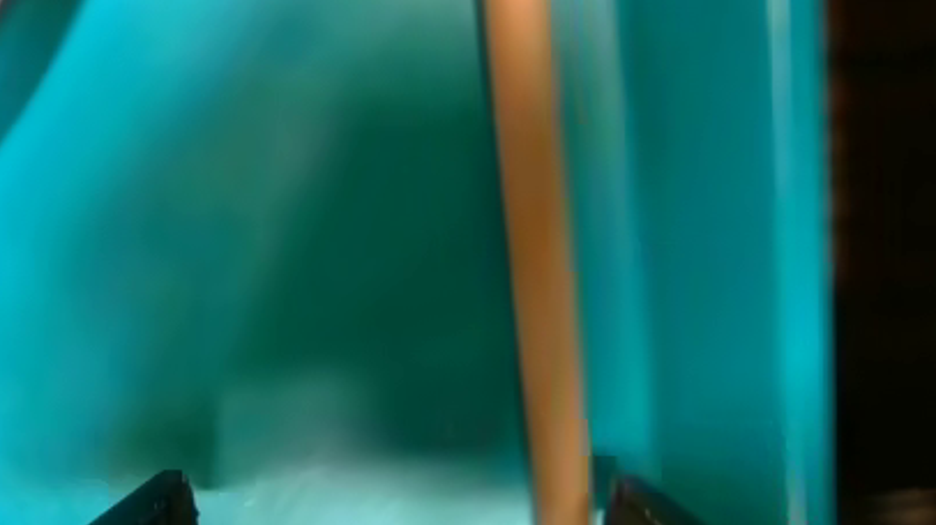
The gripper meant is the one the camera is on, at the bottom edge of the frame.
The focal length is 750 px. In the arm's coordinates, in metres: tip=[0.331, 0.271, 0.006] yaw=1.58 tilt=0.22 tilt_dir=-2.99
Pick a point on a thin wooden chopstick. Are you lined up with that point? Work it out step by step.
Thin wooden chopstick: at (519, 176)
Where the gripper would land: (398, 475)
Offset right in the image ≈ 0.015 m
Offset up in the image ≈ 0.042 m
Image right, in the arm's axes = (cos(yaw), sin(yaw)) = (cos(1.58), sin(1.58)) = (-0.009, 1.000)
Image up, in the arm's axes = (-sin(yaw), cos(yaw)) = (-1.000, -0.009)
Move = offset right × image right + offset up × image up = 0.015 × (-0.009, 1.000) + 0.042 × (-1.000, -0.009) = (-0.042, 0.015) m
Target = tip + move = (0.331, 0.271) + (-0.042, 0.015) = (0.289, 0.286) m
Distance to move = √((-0.042)² + 0.015²) = 0.045 m
Lined up (within 0.02 m)? 0.045 ≥ 0.02, so no
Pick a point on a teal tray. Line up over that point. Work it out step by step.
Teal tray: at (243, 291)
Where the gripper would land: (398, 475)
Offset right in the image ≈ -0.021 m
Offset up in the image ≈ 0.026 m
Image right, in the arm's axes = (cos(yaw), sin(yaw)) = (cos(1.58), sin(1.58)) = (-0.009, 1.000)
Image up, in the arm's axes = (-sin(yaw), cos(yaw)) = (-1.000, -0.009)
Move = offset right × image right + offset up × image up = -0.021 × (-0.009, 1.000) + 0.026 × (-1.000, -0.009) = (-0.026, -0.021) m
Target = tip + move = (0.331, 0.271) + (-0.026, -0.021) = (0.305, 0.250) m
Distance to move = √((-0.026)² + (-0.021)²) = 0.033 m
Lined up before the move (within 0.02 m)? 0.033 ≥ 0.02, so no
